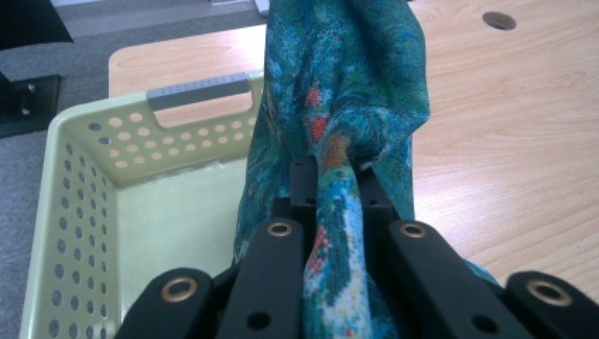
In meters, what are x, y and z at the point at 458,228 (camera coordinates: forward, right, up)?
(0.268, 0.141, -0.052)

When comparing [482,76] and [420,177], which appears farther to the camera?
[482,76]

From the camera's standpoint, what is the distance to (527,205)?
0.283 metres

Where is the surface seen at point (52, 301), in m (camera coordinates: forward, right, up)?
(0.160, -0.129, -0.070)

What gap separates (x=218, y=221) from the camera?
26.2cm

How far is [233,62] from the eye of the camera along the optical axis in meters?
0.380

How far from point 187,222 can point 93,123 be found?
104mm

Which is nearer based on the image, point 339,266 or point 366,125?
point 339,266

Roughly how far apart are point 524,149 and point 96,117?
40.0 centimetres

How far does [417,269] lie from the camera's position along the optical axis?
60 millimetres

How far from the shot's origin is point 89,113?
0.718 ft

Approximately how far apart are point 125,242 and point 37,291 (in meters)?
0.097

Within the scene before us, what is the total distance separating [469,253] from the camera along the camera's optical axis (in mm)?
256

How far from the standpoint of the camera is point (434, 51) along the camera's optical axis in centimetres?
40.8

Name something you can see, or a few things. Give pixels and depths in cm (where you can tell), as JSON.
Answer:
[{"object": "teal patterned cloth", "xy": [353, 85]}, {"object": "pale green perforated plastic basket", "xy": [76, 175], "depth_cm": 21.4}]

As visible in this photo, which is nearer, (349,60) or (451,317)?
(451,317)

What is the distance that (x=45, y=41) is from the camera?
3.493ft

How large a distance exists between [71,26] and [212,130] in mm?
1672
